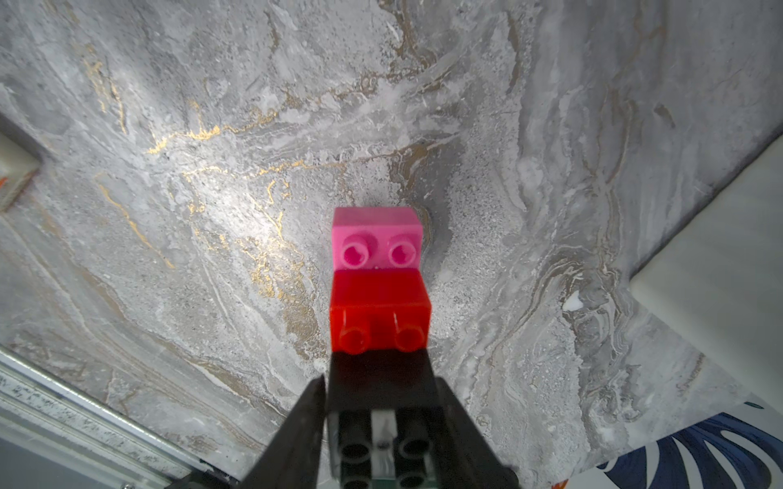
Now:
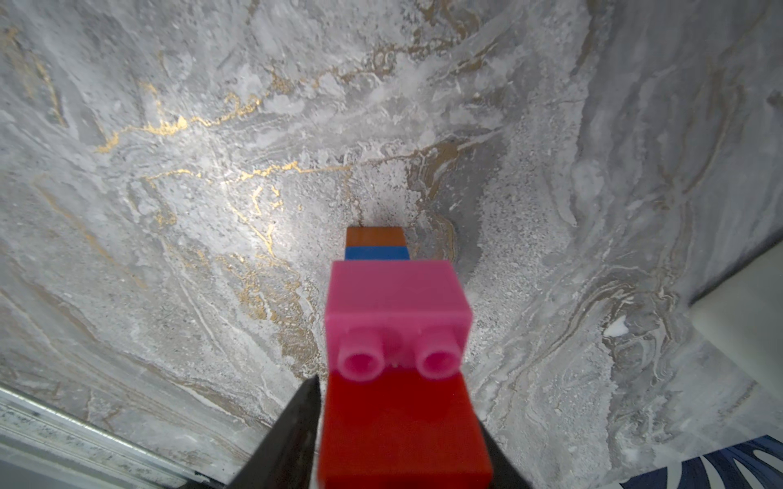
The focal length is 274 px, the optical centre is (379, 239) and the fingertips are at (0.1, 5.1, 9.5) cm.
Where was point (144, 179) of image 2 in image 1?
[182, 174]
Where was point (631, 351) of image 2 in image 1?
[589, 325]
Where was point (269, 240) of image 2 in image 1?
[279, 225]
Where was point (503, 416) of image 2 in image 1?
[484, 393]
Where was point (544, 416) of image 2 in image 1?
[521, 392]
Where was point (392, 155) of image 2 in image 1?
[376, 154]
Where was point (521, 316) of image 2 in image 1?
[490, 291]
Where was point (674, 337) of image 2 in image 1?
[623, 311]
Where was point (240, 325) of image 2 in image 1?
[251, 303]
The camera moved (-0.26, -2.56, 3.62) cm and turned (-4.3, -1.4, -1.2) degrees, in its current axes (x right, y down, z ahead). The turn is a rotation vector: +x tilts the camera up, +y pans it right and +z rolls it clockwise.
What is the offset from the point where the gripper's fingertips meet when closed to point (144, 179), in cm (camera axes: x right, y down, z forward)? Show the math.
Match in image 1: (182, 174)
Lens distortion: small
Without the rotation = (182, 174) rotated by (4.3, 1.4, 1.2) degrees = (190, 149)
Parallax in x = 190 − 144 = 46 px
Pixels from centre = 190 − 379 = -189 px
Depth = (focal length × move right − pixels from centre × move ahead) ÷ parallax = (274 × (-0.26) − (-189) × 3.62) ÷ 46 = (-71.24 − (-684.18)) ÷ 46 = 612.94 ÷ 46 = 13.3 cm
Right of the camera ≈ -11.5 cm
Down from the camera ≈ -2.7 cm
Offset = (right, down, depth) − fingertips = (-11.5, -2.7, 13.3) − (0.1, 5.1, 9.5) = (-11.6, -7.8, 3.8) cm
Would the fingertips close on that exact spot? no
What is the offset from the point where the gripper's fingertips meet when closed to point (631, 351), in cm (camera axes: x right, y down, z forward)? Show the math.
Match in image 1: (589, 325)
Lens distortion: small
Without the rotation = (589, 325) rotated by (4.3, 1.4, 1.2) degrees = (594, 309)
Parallax in y = 309 − 351 = -42 px
Pixels from centre = 309 − 239 = 70 px
Depth = (focal length × move down − pixels from centre × move ahead) ÷ parallax = (274 × (-2.56) − 70 × 3.62) ÷ (-42) = (-701.44 − 253.4) ÷ (-42) = -954.84 ÷ (-42) = 22.7 cm
Right of the camera ≈ 20.9 cm
Down from the camera ≈ 8.7 cm
Offset = (right, down, depth) − fingertips = (20.9, 8.7, 22.7) − (0.1, 5.1, 9.5) = (20.8, 3.6, 13.2) cm
Would the fingertips close on that exact spot? no
